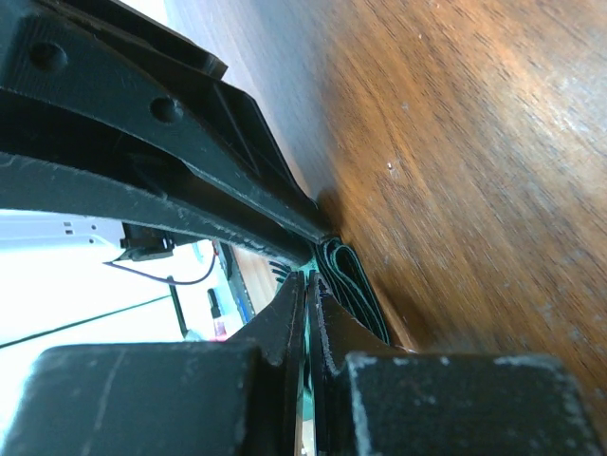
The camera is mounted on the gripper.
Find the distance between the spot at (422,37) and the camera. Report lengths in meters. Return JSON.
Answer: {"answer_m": 0.091}
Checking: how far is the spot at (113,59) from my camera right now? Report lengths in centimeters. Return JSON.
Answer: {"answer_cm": 10.2}
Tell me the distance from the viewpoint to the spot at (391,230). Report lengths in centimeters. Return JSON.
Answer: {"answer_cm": 12.7}
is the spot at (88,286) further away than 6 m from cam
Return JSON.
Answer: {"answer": false}
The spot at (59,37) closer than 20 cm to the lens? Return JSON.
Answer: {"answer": true}
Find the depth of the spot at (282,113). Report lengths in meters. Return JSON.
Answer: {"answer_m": 0.196}
